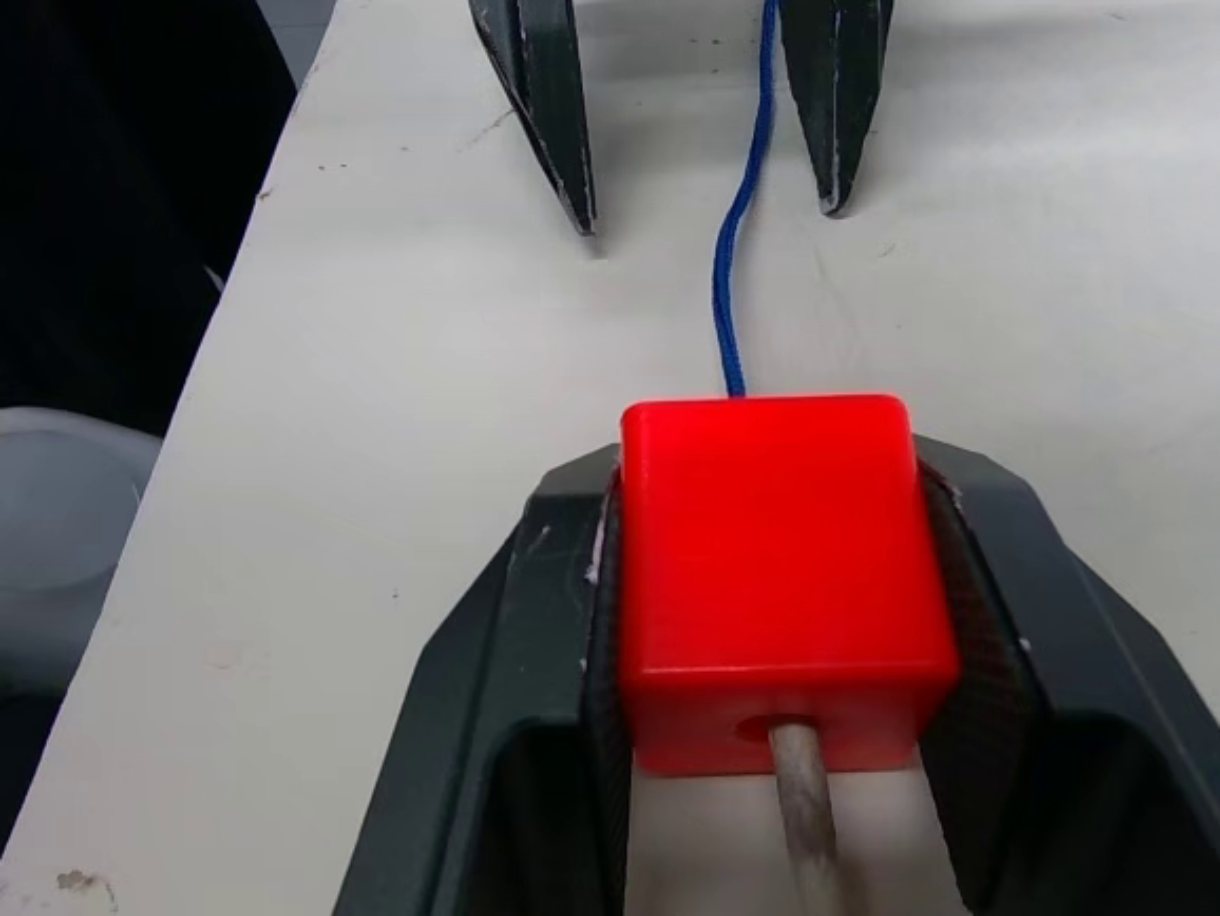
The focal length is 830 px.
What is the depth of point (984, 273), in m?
0.125
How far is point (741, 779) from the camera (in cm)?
8.5
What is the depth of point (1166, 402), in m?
0.110
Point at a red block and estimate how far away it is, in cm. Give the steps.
Location: (782, 594)
Opposite edges: (620, 590), (939, 580)
Size in pixels = sqrt((939 - 620)**2 + (590 - 580)**2) = 319 px
Actual size ~ 2.8 cm
Depth = focal length * actual size / size in pixels = 830 * 2.8 / 319 = 7.3 cm
